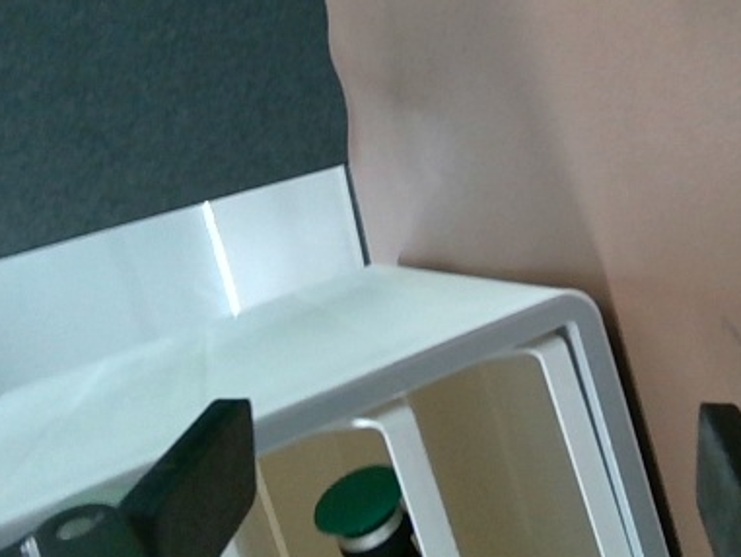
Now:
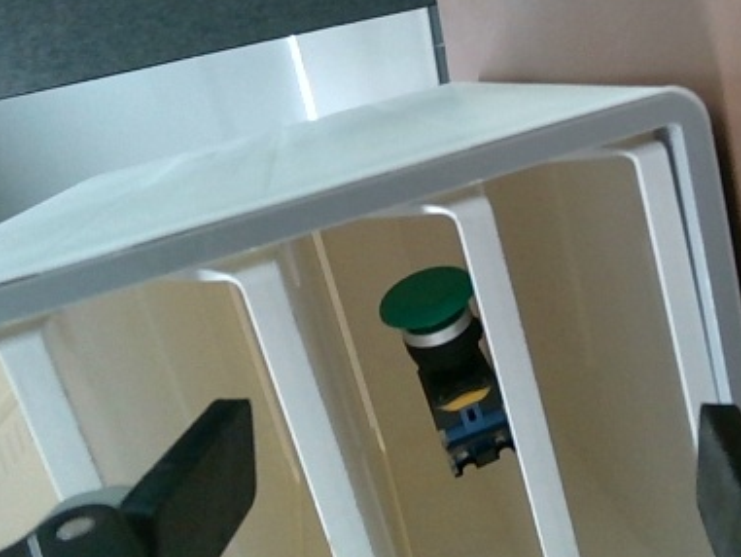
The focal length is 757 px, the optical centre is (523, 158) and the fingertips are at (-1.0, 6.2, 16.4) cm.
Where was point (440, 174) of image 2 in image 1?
[368, 391]
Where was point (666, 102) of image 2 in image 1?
[563, 304]
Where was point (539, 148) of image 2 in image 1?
[456, 356]
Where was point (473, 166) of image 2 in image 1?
[397, 381]
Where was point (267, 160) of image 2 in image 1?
[198, 373]
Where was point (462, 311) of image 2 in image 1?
[393, 511]
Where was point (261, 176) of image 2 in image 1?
[197, 396]
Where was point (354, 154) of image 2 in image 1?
[287, 368]
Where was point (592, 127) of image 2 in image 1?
[501, 333]
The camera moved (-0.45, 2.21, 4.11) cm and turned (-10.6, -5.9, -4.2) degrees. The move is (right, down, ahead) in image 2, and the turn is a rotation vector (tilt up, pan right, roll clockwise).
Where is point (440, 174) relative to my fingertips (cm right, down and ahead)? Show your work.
Match in image 1: (368, 391)
Lens distortion: small
With the camera's turn undone = (368, 391) rotated by (10.6, 5.9, 4.2) degrees = (441, 233)
Disparity in y = 233 - 174 = 59 px
Pixels from centre = 233 - 158 = 75 px
Depth = (focal length * move down - pixels from centre * move ahead) / disparity = (757 * 2.21 - 75 * 4.11) / 59 = (1672.97 - 308.25) / 59 = 1364.72 / 59 = 23.1 cm
Right of the camera = (x - centre x) * depth / focal length = (440 - 523) * 23.1 / 757 = -2.5 cm
Down from the camera = (y - centre y) * depth / focal length = (174 - 158) * 23.1 / 757 = 0.5 cm
Offset = (right, down, depth) - fingertips = (-2.5, 0.5, 23.1) - (-1.0, 6.2, 16.4) = (-1.5, -5.7, 6.7) cm
Is that point where the fingertips would close? no
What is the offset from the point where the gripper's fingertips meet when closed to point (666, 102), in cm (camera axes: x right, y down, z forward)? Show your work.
Match in image 1: (563, 304)
Lens distortion: small
With the camera's turn undone = (563, 304) rotated by (10.6, 5.9, 4.2) degrees = (635, 168)
Disparity in y = 168 - 102 = 66 px
Pixels from centre = 168 - 158 = 10 px
Depth = (focal length * move down - pixels from centre * move ahead) / disparity = (757 * 2.21 - 10 * 4.11) / 66 = (1672.97 - 41.1) / 66 = 1631.87 / 66 = 24.7 cm
Right of the camera = (x - centre x) * depth / focal length = (666 - 523) * 24.7 / 757 = 4.7 cm
Down from the camera = (y - centre y) * depth / focal length = (102 - 158) * 24.7 / 757 = -1.8 cm
Offset = (right, down, depth) - fingertips = (4.7, -1.8, 24.7) - (-1.0, 6.2, 16.4) = (5.7, -8.0, 8.3) cm
Is that point where the fingertips would close? no
